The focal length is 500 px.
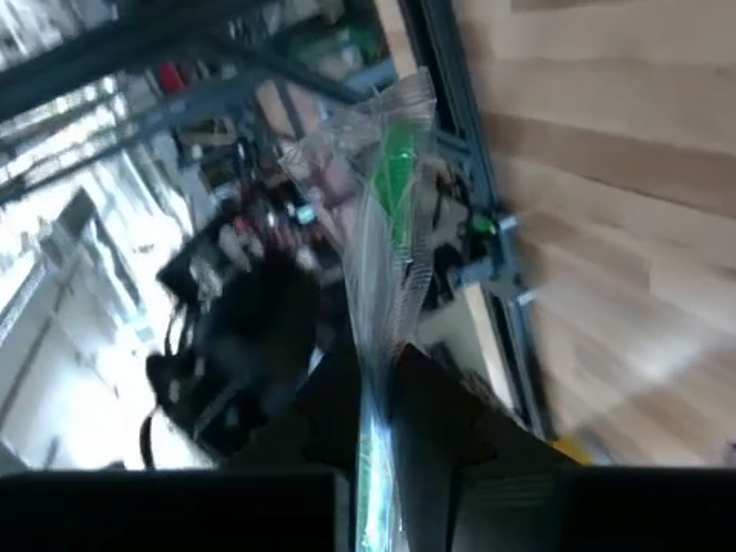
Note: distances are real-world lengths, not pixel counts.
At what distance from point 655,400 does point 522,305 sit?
21.1cm

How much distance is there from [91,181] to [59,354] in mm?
1302

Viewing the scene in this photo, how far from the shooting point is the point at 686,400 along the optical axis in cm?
44.9

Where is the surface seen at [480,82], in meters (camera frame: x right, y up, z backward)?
(0.113, 0.196, -0.511)

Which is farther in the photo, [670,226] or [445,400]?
[670,226]

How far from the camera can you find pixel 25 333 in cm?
333.5

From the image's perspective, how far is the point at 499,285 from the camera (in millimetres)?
653

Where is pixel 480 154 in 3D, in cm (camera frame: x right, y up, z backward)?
(12.4, 13.6, -56.2)

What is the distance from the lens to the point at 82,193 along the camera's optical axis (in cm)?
357.2

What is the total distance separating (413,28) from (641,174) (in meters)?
0.30

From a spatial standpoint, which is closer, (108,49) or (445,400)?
(445,400)

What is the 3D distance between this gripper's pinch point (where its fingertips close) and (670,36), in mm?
292

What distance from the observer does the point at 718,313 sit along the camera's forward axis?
0.36 m

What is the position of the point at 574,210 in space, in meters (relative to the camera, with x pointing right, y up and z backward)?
(0.188, 0.060, -0.467)

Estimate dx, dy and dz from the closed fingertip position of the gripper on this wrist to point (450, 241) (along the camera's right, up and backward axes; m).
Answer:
(0.097, 0.062, -0.513)

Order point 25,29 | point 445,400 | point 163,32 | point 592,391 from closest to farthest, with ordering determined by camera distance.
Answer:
point 445,400 → point 163,32 → point 592,391 → point 25,29

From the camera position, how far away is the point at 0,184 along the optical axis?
3.19 metres

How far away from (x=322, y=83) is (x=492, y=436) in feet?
1.58

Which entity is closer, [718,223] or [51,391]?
[718,223]

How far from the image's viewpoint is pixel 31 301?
11.117 ft

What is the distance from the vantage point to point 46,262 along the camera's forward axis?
137.39 inches

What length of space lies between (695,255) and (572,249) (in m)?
0.15

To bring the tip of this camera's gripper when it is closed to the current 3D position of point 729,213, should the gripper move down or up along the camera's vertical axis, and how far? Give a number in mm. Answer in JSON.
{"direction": "up", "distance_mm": 58}

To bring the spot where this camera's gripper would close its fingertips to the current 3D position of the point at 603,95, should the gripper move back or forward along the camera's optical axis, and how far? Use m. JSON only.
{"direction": "forward", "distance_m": 0.252}

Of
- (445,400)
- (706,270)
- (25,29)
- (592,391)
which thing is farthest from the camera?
(25,29)

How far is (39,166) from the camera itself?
325.1cm

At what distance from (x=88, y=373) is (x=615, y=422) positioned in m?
3.96
